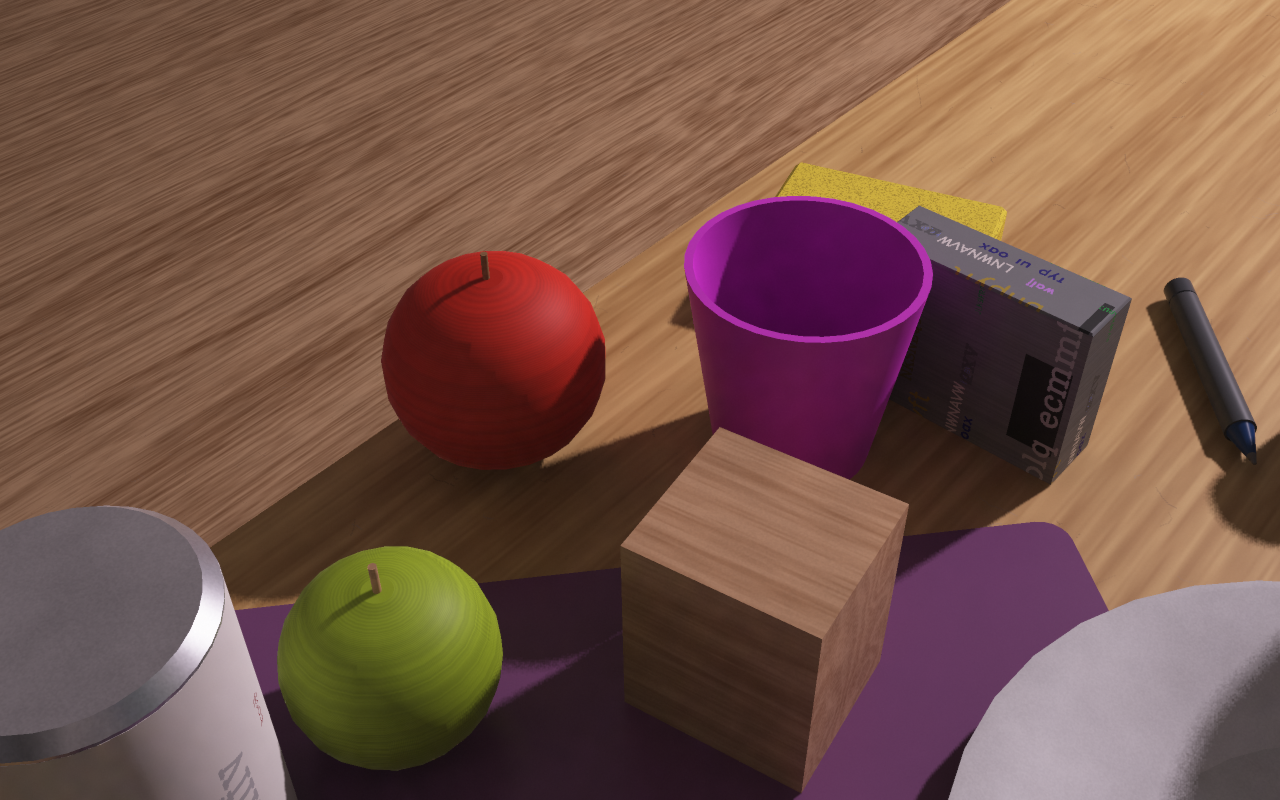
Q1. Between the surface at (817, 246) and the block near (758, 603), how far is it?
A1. approx 18 cm

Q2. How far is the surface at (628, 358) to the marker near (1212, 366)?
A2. Close to 23 cm.

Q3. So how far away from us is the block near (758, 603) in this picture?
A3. The block near (758, 603) sits about 35 cm away.

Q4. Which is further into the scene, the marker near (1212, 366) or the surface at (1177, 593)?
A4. I'd go with the marker near (1212, 366).

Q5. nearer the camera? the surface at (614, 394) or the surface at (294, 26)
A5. Should be the surface at (614, 394).

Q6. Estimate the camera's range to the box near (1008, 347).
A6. Roughly 46 cm.

